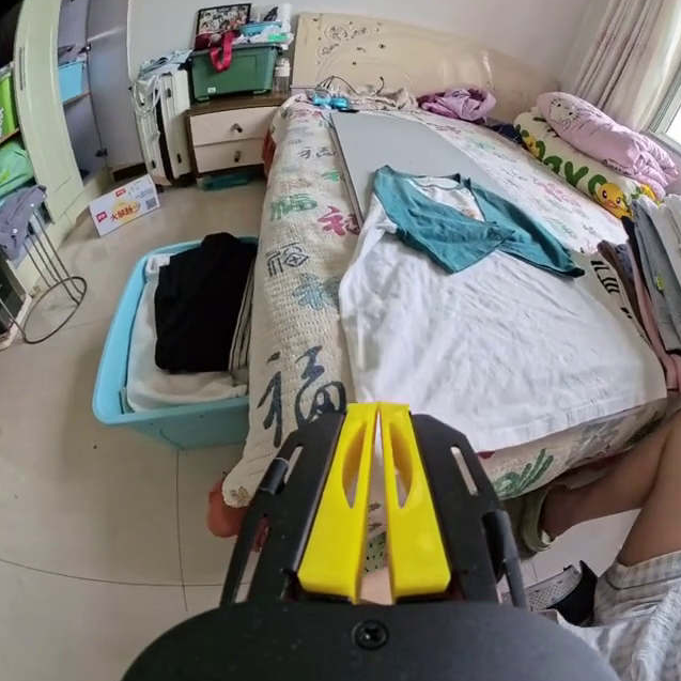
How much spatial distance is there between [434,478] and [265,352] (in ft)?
0.938

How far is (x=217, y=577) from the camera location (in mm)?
506

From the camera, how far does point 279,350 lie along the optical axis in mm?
326

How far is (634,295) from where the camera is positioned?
1.470 ft

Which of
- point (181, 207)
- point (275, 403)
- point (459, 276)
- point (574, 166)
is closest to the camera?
point (275, 403)

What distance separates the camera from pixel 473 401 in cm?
27.4

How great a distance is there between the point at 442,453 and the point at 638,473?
22.71 inches

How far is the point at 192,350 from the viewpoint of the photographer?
57.7cm

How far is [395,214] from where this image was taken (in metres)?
0.492

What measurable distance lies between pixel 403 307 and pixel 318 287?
0.110 m

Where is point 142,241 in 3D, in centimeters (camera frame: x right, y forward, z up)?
(-97.8, 130.1, 52.5)

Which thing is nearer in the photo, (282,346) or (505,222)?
(282,346)

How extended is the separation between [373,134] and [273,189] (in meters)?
0.543

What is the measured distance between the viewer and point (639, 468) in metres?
0.322

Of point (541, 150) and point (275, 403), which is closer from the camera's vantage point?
point (275, 403)

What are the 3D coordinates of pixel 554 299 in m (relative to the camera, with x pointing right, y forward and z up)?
(0.331, 0.398, 0.078)

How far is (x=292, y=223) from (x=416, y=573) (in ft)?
1.692

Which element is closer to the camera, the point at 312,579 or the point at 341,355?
the point at 312,579

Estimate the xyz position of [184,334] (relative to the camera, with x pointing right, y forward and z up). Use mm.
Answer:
(-319, 578, 23)

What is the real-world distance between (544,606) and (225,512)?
1.723ft

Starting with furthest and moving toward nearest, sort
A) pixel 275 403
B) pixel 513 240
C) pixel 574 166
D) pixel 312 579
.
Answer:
pixel 574 166
pixel 513 240
pixel 275 403
pixel 312 579

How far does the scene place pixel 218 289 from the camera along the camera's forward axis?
2.126 ft

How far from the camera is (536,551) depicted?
0.539 metres
